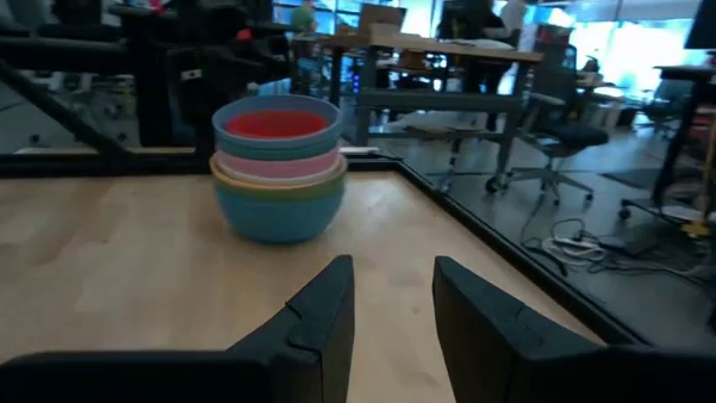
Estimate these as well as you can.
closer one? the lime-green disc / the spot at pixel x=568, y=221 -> I can't answer that: there isn't a lime-green disc in the photo.
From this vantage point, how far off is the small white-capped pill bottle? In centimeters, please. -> I can't see the small white-capped pill bottle here.
